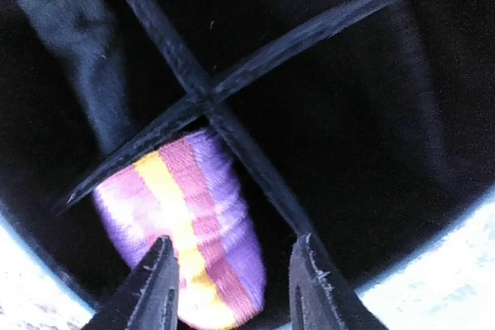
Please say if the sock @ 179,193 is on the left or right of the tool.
Left
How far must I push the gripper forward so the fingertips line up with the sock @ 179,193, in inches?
1.1 in
